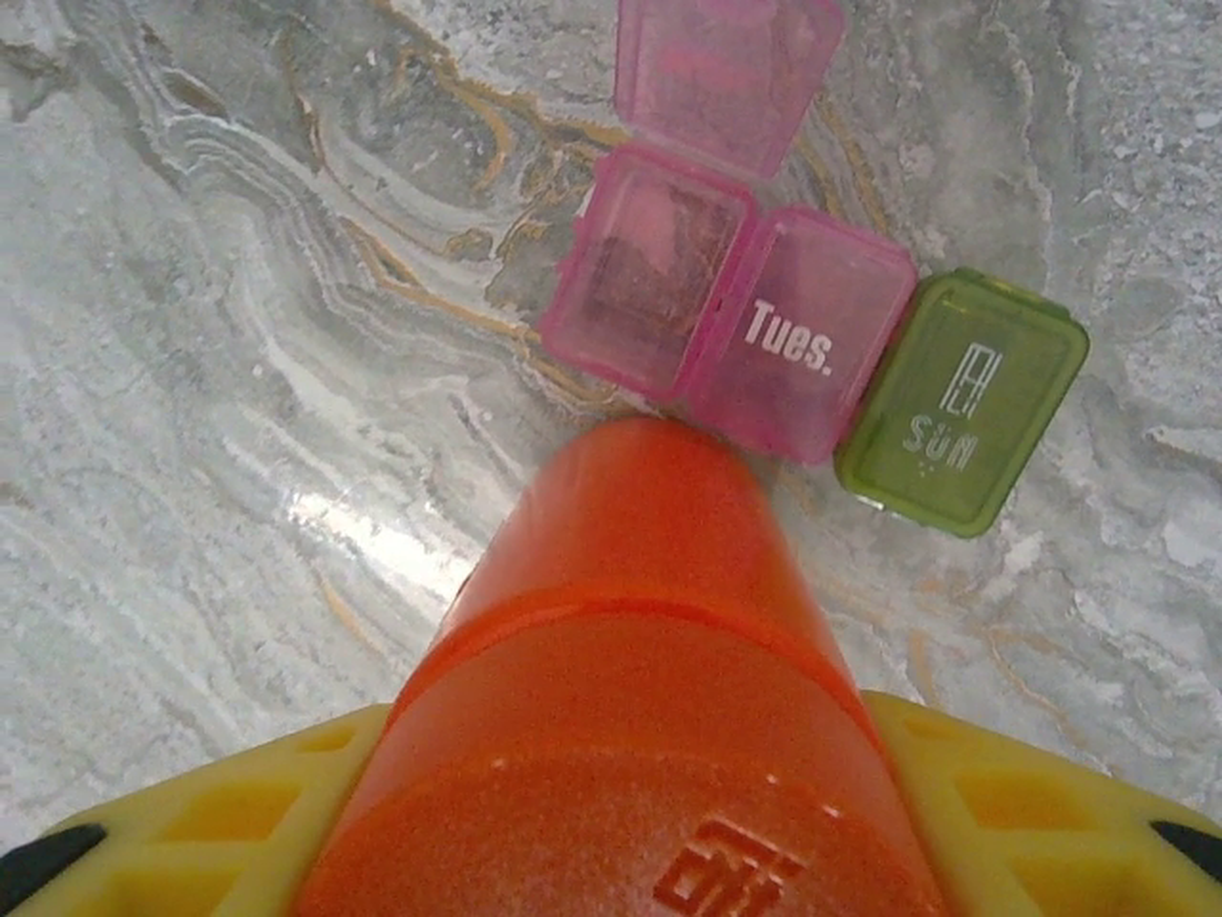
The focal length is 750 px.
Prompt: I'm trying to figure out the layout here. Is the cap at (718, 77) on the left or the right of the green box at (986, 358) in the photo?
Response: Left

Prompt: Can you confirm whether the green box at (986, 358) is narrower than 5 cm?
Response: Yes

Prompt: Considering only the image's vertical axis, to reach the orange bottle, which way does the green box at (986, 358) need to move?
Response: Down

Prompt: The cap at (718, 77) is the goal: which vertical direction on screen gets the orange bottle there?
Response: Up

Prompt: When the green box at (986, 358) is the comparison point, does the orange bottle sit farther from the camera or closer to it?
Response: Closer

